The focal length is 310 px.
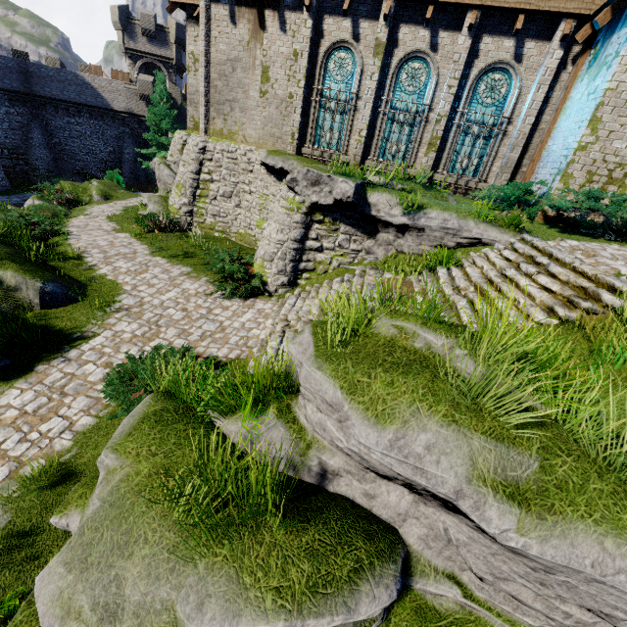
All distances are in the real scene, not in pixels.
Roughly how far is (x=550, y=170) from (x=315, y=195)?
8226 millimetres

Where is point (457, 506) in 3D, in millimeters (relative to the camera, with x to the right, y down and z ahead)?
(1234, 1664, 2695)

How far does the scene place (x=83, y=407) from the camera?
6309mm

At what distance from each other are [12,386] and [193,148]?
12979mm

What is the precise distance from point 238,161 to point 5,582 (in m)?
15.6

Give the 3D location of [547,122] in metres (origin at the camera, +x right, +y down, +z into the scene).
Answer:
(8.78, -7.16, 11.78)

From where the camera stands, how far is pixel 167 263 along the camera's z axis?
1204 centimetres

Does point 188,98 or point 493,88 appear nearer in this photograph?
point 493,88

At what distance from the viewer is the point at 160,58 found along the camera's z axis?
34031 mm

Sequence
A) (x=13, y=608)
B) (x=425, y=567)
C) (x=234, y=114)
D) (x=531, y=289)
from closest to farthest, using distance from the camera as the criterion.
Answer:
1. (x=425, y=567)
2. (x=13, y=608)
3. (x=531, y=289)
4. (x=234, y=114)

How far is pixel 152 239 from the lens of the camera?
13.5 metres

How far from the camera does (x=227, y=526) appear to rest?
2822 millimetres

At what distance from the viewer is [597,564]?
7.50 feet

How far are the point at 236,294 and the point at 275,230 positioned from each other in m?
2.53

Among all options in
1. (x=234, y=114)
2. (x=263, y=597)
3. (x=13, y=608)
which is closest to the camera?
(x=263, y=597)

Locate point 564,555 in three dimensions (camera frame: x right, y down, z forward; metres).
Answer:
(1.88, 1.82, 2.35)

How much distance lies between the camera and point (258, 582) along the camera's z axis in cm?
255

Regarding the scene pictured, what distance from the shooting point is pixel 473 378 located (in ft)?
9.39

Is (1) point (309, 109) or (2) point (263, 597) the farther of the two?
(1) point (309, 109)

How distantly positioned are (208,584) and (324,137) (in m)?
15.5

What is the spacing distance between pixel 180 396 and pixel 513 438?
4.18 meters

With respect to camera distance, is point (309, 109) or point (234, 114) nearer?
point (309, 109)

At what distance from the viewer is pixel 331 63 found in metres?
13.0
